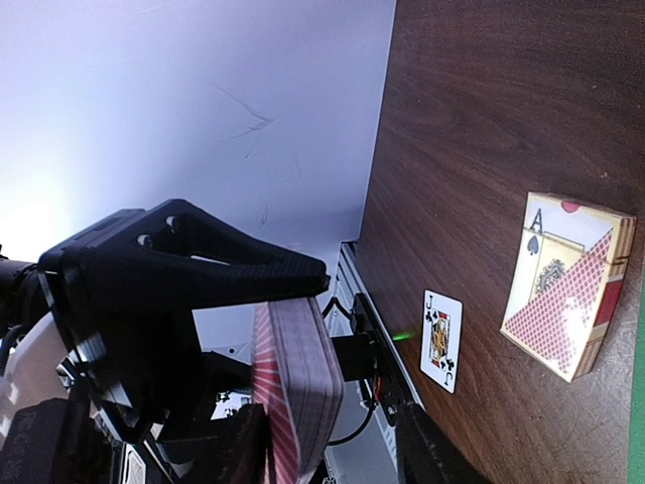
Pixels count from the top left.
How far to the left or right of where the gripper is pointing is the box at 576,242? Answer in a sentence. That's 4.9 inches right.
How far to the left or right of where the gripper is pointing is the card at 441,312? Answer in a sentence. That's 4.1 inches right.
Would the gripper still be short of the card at 441,312 after advancing 5 inches in the direction it points? (yes/no) Yes.
How far forward, along the gripper's axis, is the box from the tips of the jaws? Tell me briefly. Roughly 2.6 inches ahead of the tips.
